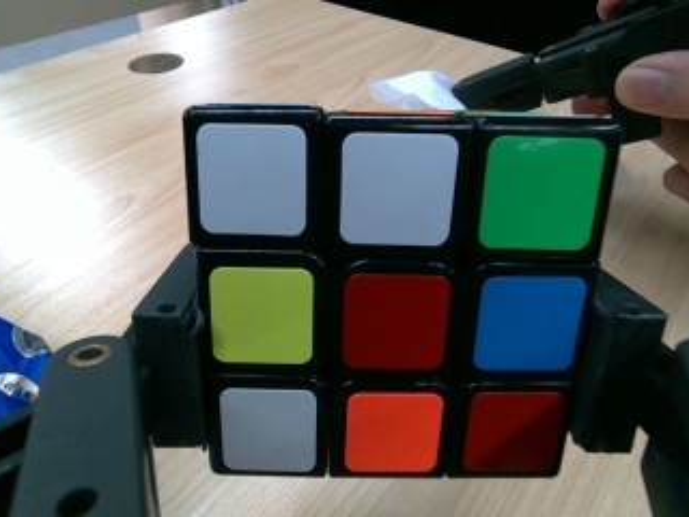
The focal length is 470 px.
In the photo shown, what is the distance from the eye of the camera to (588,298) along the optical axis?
7.6cm

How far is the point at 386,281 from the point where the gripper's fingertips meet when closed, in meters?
0.038

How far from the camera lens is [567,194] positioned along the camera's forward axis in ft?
0.234

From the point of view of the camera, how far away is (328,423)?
0.269ft

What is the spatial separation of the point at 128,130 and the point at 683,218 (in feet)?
1.193

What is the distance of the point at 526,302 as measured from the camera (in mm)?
76

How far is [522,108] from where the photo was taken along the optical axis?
232 millimetres

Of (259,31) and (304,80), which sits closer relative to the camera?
(304,80)

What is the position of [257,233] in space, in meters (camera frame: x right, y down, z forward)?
(-0.014, -0.004, 0.073)

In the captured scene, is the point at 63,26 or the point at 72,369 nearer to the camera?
the point at 72,369

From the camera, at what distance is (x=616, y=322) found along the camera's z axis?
7.3 cm

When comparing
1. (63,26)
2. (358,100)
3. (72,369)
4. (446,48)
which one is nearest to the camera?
(72,369)

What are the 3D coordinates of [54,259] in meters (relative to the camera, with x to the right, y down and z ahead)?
(-0.149, 0.001, 0.233)

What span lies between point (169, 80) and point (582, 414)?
1.345ft

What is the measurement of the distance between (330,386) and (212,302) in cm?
2.5

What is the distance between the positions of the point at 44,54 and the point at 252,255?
5.844 feet

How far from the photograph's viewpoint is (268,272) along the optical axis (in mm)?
74

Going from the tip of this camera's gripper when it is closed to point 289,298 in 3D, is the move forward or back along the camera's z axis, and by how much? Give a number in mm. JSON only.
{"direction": "back", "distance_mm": 36}

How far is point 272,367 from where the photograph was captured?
3.11 inches

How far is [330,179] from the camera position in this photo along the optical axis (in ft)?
0.231

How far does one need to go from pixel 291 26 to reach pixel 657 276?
42.4 centimetres

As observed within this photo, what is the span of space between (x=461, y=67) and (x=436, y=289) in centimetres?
40.5

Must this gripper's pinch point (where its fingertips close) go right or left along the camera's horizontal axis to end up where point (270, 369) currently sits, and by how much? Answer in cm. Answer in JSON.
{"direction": "left", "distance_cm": 1.8}

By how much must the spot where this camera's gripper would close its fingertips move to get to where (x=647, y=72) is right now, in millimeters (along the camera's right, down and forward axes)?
(102, -68, 57)

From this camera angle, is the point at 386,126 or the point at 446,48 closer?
the point at 386,126

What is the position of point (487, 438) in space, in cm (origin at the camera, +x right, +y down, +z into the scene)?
(2.5, 3.1, 8.2)

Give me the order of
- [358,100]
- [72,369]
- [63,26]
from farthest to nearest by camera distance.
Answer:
[63,26], [358,100], [72,369]
